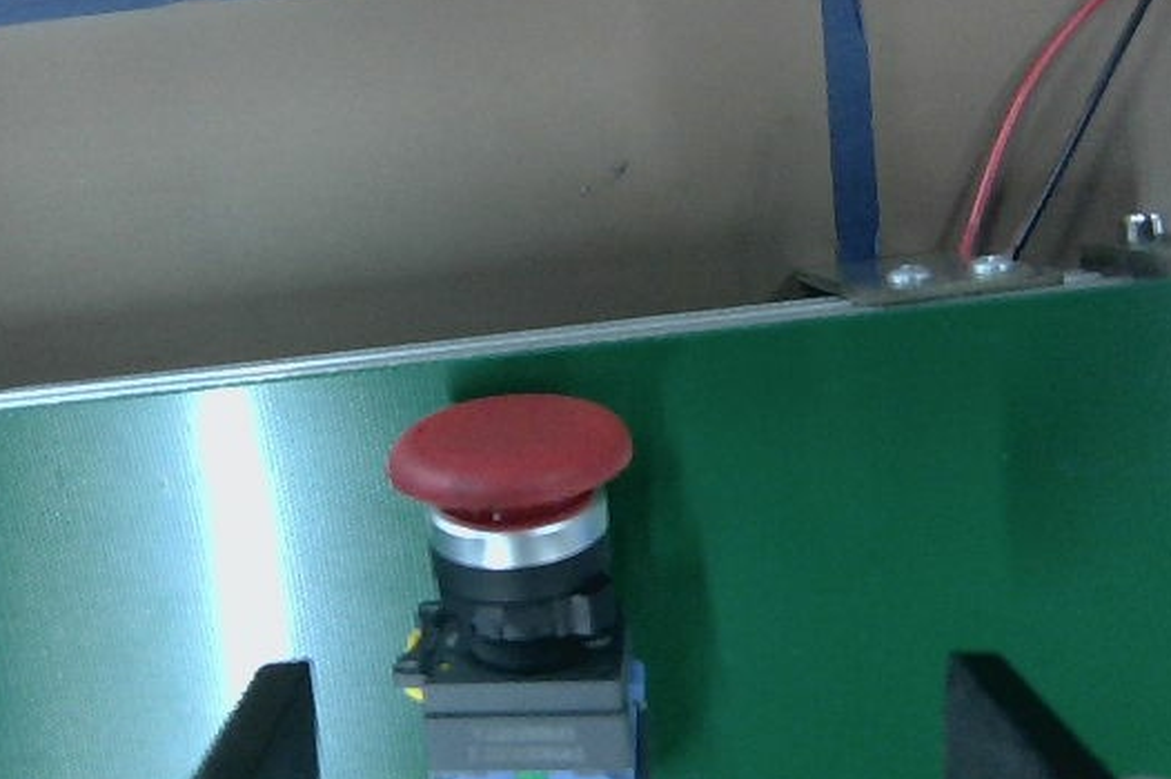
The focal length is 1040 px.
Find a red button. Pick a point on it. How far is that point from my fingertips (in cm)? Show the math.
Where the fingertips would meet: at (623, 679), depth ≈ 16.0 cm
Red button: at (502, 461), depth ≈ 16.4 cm
Forward = object depth - fingertip depth = 16.4 - 16.0 = 0.4 cm
Right of the fingertips ≈ -1.9 cm
Down from the fingertips ≈ -3.3 cm
Distance = √(forward² + right² + down²) = √(0.4² + (-1.9)² + (-3.3)²) = 3.8 cm
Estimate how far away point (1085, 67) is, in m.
0.240
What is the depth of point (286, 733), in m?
0.132
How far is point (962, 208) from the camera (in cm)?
24.6
